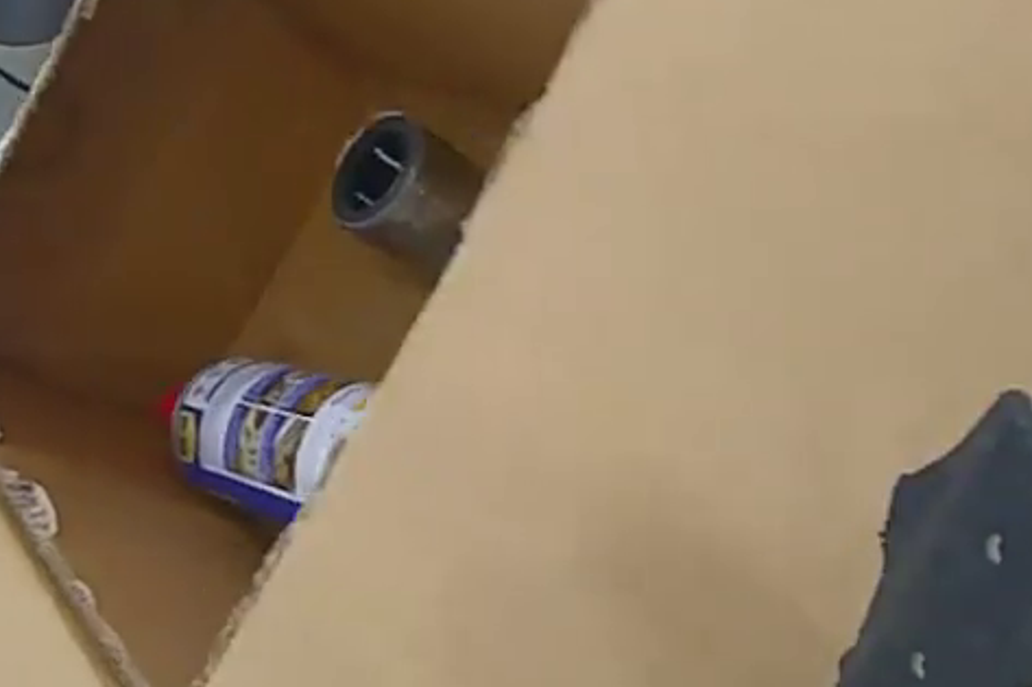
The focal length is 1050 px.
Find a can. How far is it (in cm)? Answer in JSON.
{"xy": [278, 432], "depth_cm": 40.8}
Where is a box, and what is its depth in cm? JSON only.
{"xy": [127, 142], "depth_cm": 49.4}
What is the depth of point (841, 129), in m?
0.174
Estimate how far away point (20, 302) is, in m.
0.491
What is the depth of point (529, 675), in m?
0.184
